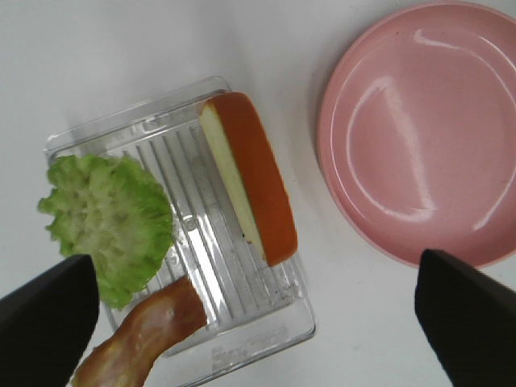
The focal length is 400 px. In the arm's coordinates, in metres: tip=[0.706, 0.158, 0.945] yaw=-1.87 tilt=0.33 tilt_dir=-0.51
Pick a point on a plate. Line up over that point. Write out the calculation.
Plate: pixel (416, 136)
Spot straight below the gripper: (233, 204)
Gap right in the image ≈ 0.152 m
Gap up in the image ≈ 0.058 m
Image right, in the arm's axes = (cos(yaw), sin(yaw)) = (cos(-1.87), sin(-1.87)) = (-0.295, -0.956)
Image up, in the arm's axes = (-sin(yaw), cos(yaw)) = (0.956, -0.295)
Move = gap right × image right + gap up × image up = 0.152 × (-0.295, -0.956) + 0.058 × (0.956, -0.295) = (0.011, -0.162) m
Goal = tip + move = (0.706, 0.158) + (0.011, -0.162) = (0.717, -0.004) m
Distance to move = √(0.011² + (-0.162)²) = 0.162 m
Lined up before the move (within 0.02 m)? 0.162 ≥ 0.02, so no
